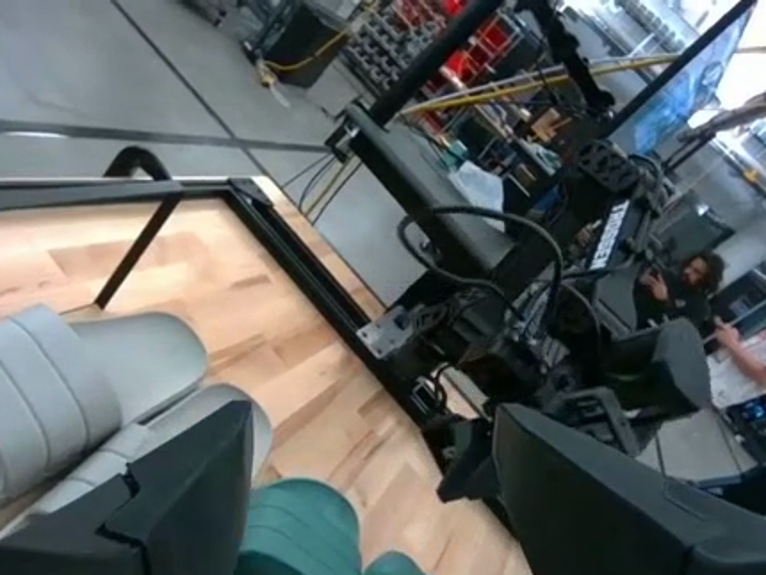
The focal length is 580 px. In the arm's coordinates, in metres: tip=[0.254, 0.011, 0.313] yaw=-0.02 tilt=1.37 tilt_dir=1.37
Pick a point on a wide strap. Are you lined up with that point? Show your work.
Wide strap: pixel (31, 424)
Spot straight below the gripper: below the picture
Offset right in the picture ≈ -0.026 m
Offset up in the picture ≈ 0.155 m
Picture right, in the arm's axes = (cos(yaw), sin(yaw)) = (cos(-0.02), sin(-0.02)) = (1.000, -0.020)
Picture up, in the arm's axes = (-sin(yaw), cos(yaw)) = (0.020, 1.000)
Move = offset right × picture right + offset up × picture up = -0.026 × (1.000, -0.020) + 0.155 × (0.020, 1.000) = (-0.023, 0.156) m
Goal = tip + move = (0.254, 0.011) + (-0.023, 0.156) = (0.231, 0.167) m
Length of the move = √((-0.023)² + 0.156²) = 0.158 m
Lined up (within 0.02 m)? 0.158 ≥ 0.02, so no
